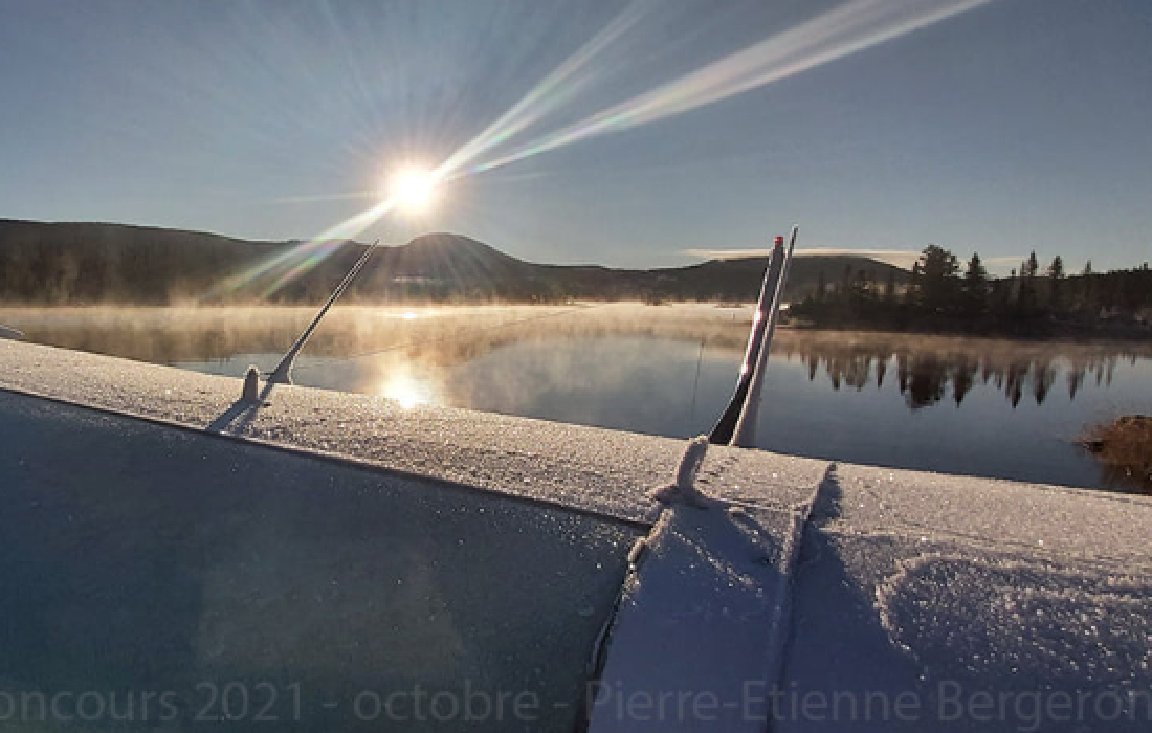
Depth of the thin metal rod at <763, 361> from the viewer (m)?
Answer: 1.129 m
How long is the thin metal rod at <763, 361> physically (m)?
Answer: 0.360 m
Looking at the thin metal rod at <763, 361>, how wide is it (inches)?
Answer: 0.7 in
